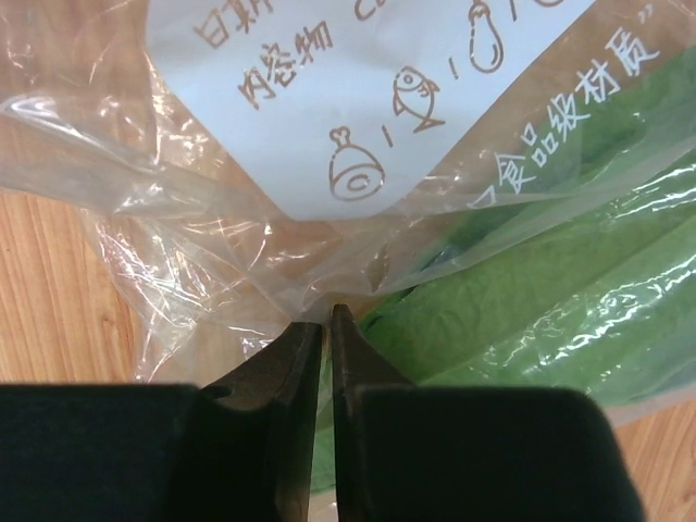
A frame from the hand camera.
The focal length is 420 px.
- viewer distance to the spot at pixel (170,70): 14 cm.
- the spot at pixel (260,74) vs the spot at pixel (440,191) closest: The spot at pixel (260,74).
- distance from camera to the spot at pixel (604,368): 16 cm.
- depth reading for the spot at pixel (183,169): 15 cm.
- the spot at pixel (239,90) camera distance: 14 cm.
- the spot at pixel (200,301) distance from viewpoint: 16 cm.
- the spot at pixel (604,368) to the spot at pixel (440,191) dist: 9 cm.
